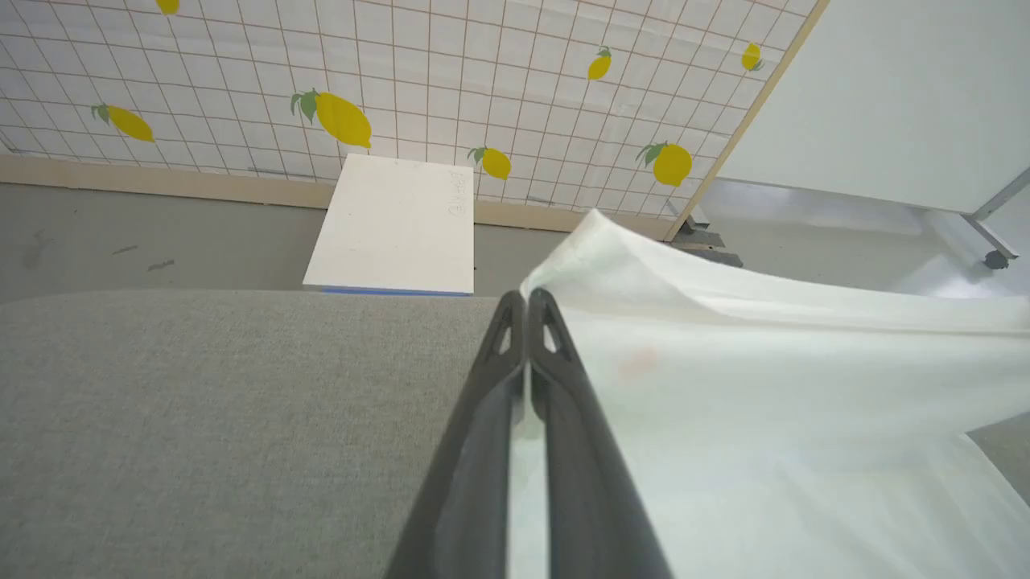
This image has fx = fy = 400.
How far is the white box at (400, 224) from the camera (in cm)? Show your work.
True span ≈ 22.7 cm
Edges: (323, 221), (473, 227)
Span in the image = √((473 − 323)² + (227 − 221)²) = 150 px
Distance from the camera = focal length × true span ÷ span in the image = 400 × 22.7 ÷ 150 = 60.5 cm
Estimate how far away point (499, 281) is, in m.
0.778
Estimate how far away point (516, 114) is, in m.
0.668
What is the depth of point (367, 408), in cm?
21.7
